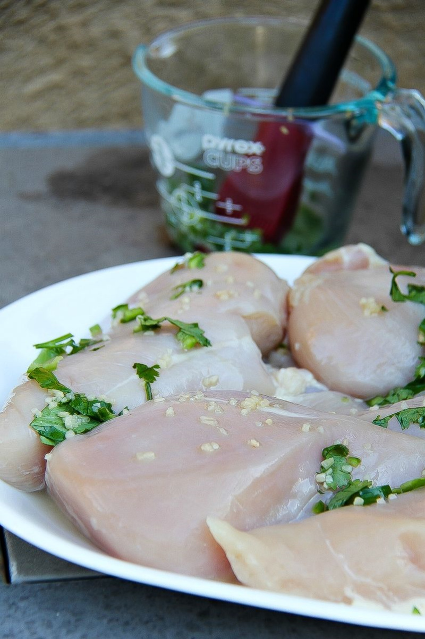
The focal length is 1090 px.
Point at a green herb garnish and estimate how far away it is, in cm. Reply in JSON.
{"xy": [66, 410], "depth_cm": 47.0}
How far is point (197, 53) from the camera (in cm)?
76.2
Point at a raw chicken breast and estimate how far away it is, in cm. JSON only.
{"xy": [222, 295], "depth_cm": 54.2}
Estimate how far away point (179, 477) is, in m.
0.436
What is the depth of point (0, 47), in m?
0.913
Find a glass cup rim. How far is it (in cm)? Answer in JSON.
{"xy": [261, 110], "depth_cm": 64.7}
